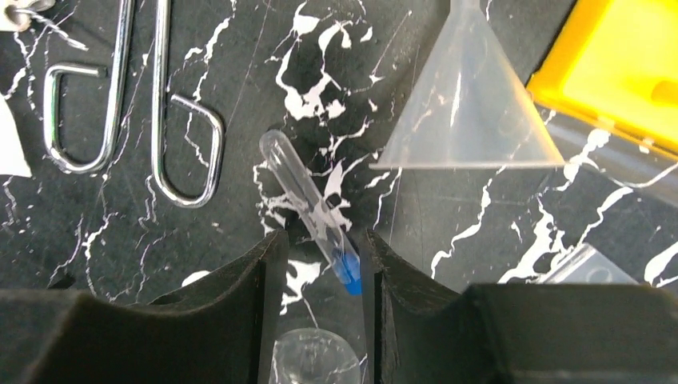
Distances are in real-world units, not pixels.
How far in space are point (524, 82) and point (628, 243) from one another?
0.10 m

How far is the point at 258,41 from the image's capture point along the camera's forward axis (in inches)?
5.28

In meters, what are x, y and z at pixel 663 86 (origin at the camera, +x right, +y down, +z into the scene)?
(0.112, -0.038, 0.119)

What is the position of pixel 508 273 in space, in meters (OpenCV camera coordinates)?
(0.083, 0.038, 0.169)

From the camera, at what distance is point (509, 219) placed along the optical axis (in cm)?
15.8

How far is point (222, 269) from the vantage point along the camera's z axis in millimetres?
98

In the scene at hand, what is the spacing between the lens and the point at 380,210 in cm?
15.9

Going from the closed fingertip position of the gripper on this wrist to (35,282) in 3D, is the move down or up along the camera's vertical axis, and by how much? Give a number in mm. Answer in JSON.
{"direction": "down", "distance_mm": 29}

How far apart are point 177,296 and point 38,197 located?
14.1 cm

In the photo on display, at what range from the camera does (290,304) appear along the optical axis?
182 millimetres

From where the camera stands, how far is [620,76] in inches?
4.73

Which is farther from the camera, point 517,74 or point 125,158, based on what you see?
point 125,158

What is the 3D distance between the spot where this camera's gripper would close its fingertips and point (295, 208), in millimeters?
20

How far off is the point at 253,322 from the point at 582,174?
146mm

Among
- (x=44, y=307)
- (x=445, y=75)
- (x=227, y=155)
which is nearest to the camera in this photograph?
(x=44, y=307)

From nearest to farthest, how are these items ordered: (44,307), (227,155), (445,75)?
(44,307), (445,75), (227,155)

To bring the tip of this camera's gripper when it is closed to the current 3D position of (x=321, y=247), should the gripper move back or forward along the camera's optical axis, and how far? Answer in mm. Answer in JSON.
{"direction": "forward", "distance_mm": 19}

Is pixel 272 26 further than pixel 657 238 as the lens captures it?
No

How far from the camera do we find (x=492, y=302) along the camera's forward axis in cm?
3.3

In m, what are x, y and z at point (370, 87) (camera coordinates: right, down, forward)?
(0.012, -0.043, 0.139)

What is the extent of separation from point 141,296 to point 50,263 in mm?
48

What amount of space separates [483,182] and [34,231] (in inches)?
8.60

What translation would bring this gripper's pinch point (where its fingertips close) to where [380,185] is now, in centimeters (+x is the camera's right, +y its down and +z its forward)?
(2.6, -2.2, 0.5)

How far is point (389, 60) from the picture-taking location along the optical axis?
13.5 cm

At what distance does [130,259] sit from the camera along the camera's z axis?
17.6 cm

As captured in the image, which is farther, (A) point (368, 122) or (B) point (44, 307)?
(A) point (368, 122)

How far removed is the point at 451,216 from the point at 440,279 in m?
0.04
